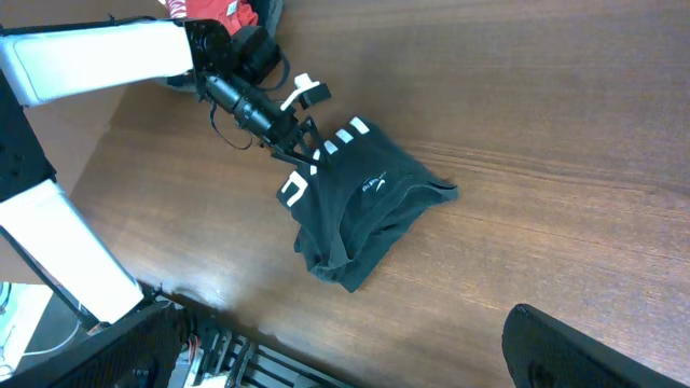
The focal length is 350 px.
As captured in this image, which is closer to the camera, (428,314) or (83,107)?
(428,314)

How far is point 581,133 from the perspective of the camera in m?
0.461

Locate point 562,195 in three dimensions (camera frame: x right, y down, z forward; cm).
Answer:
(28.1, 0.4, 44.3)

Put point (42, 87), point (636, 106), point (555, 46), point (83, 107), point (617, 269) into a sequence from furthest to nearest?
point (83, 107), point (555, 46), point (636, 106), point (617, 269), point (42, 87)

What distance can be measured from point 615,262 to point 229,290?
547mm

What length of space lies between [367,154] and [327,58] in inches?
11.34

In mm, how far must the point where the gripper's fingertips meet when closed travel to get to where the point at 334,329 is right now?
433

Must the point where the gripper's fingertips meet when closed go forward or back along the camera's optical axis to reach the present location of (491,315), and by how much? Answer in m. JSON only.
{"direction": "forward", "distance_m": 0.332}

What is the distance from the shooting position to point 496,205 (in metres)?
0.471

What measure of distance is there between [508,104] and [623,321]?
0.311m

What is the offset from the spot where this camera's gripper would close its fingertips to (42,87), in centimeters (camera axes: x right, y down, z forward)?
(-27.5, -13.1, 22.4)

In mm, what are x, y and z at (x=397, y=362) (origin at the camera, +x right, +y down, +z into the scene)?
(71, 219, 449)

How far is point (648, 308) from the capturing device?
37.1 cm

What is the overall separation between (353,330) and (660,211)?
1.307 feet

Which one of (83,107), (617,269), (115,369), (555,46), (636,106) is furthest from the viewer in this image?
(83,107)

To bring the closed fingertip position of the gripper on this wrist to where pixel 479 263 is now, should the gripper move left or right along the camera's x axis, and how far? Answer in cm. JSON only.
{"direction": "right", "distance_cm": 17.8}

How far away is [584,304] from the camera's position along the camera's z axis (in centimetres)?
39.3

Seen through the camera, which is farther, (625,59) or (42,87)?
(625,59)

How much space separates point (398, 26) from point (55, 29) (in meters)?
0.525

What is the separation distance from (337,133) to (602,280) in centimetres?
40.0

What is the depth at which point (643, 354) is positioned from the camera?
36.0 cm

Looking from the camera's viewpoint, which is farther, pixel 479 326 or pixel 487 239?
pixel 487 239

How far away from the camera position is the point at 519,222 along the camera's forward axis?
0.451 m

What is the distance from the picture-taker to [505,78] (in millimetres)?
533

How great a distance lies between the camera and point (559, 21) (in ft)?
1.744

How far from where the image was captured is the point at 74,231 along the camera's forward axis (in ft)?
1.214

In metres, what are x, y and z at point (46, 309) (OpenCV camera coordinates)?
(-0.678, 0.270, 0.797)
